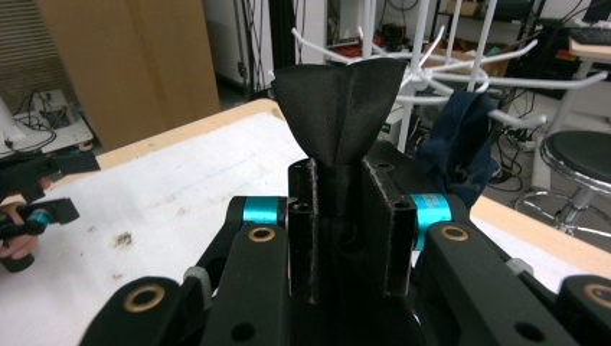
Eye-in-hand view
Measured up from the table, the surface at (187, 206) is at 0 mm.
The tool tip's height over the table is 203 mm.
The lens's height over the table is 272 mm.
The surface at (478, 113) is 199 mm above the table.
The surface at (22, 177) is 95 mm above the table.
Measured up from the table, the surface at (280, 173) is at 0 mm.
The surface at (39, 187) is 77 mm above the table.
